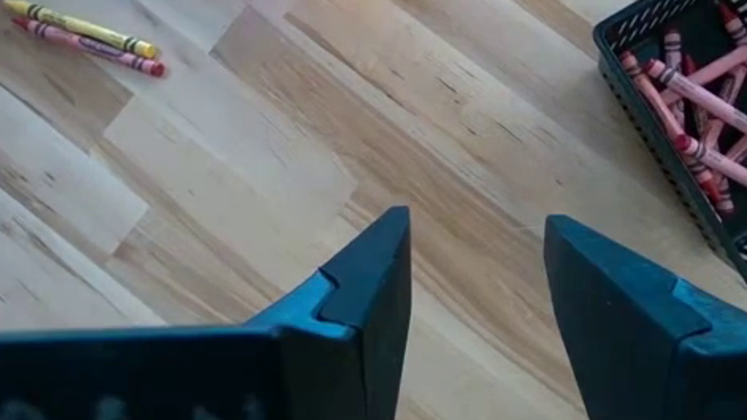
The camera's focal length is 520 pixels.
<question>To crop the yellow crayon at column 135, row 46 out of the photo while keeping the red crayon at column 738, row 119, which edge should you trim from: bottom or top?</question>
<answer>top</answer>
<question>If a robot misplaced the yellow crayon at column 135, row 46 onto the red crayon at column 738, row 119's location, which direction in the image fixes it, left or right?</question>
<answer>left</answer>
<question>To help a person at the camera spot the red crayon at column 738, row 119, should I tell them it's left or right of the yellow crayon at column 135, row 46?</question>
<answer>right</answer>
